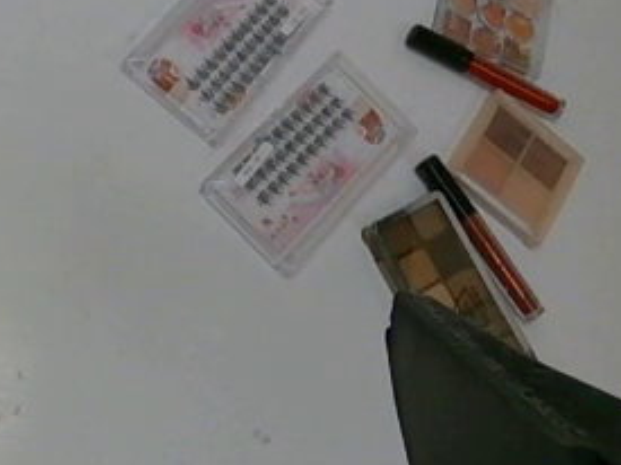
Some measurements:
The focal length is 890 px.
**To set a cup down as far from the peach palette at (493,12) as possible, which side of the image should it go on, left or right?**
Left

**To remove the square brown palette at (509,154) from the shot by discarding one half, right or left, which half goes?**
Right

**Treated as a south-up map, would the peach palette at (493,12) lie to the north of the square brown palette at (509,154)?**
No

